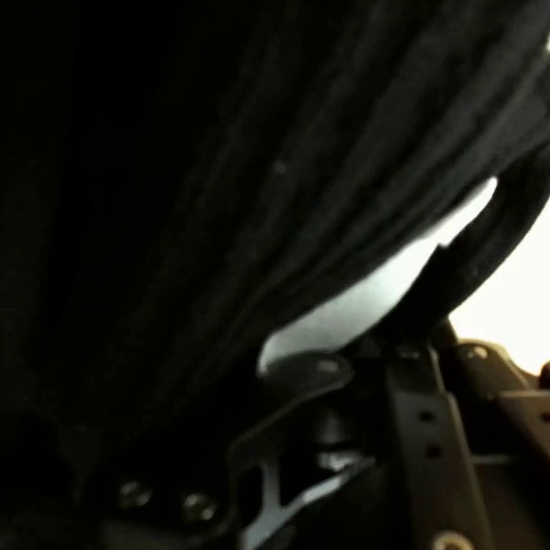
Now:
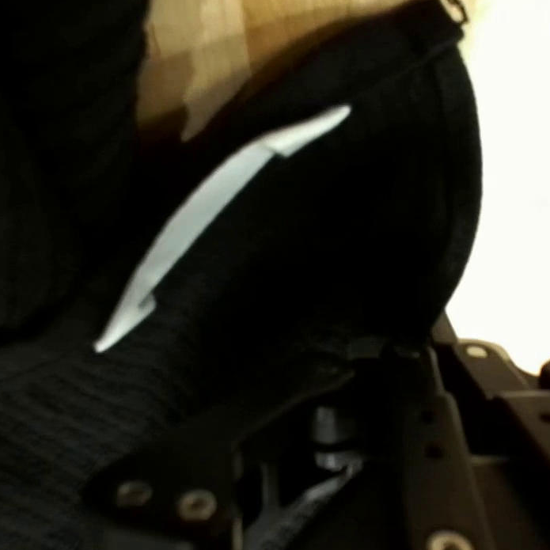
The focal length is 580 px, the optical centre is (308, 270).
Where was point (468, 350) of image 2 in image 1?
on the gripper
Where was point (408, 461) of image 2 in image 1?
on the gripper
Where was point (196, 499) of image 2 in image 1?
on the gripper
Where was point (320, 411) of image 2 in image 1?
on the gripper
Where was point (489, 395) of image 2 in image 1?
on the gripper
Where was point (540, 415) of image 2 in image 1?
on the gripper
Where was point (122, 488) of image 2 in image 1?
on the gripper
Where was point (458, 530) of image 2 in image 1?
on the gripper
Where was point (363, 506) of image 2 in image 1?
on the gripper
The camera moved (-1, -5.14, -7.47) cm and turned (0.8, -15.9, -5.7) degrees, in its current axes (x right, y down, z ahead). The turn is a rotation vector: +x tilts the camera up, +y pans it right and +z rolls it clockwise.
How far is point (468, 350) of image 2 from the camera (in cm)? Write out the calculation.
Match in image 1: it moves with the camera, so can't triangulate
Depth: about 13.0 cm
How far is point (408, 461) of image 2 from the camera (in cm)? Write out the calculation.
Match in image 1: it moves with the camera, so can't triangulate
Depth: about 8.6 cm
